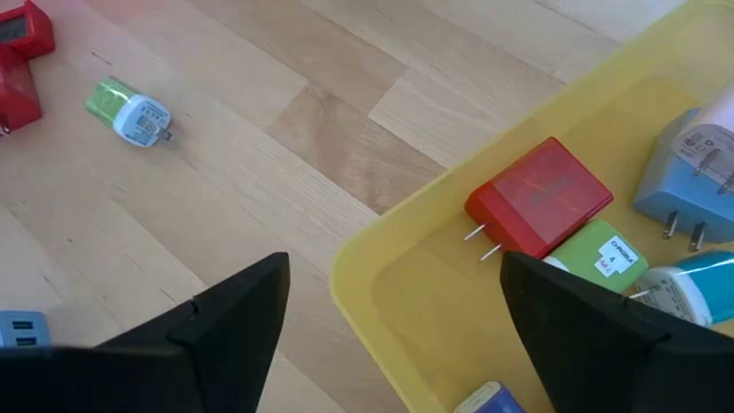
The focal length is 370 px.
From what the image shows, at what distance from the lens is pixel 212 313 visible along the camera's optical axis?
0.222ft

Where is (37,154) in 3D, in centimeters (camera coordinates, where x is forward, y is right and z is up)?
(24.8, -22.3, 3.5)

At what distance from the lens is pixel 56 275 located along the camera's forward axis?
22.1 cm

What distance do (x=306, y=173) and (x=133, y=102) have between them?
0.110 meters

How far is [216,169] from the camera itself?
0.235m

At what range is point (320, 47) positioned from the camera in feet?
0.847

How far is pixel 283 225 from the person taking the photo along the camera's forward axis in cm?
22.0

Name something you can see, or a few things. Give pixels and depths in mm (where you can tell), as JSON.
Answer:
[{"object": "red plug block", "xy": [539, 212], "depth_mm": 181}, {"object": "yellow tray", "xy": [379, 252]}]

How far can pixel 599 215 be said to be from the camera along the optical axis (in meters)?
0.208

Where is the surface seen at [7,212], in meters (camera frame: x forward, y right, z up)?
(0.236, -0.231, -0.004)

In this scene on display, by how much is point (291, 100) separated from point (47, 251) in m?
0.178

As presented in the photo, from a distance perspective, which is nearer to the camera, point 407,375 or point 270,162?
point 407,375

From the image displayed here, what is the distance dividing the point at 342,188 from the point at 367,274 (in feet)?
0.177

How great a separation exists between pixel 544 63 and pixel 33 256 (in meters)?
0.344

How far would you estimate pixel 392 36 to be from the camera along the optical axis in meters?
0.257

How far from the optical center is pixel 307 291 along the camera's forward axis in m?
0.208

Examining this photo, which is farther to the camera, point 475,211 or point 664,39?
point 664,39
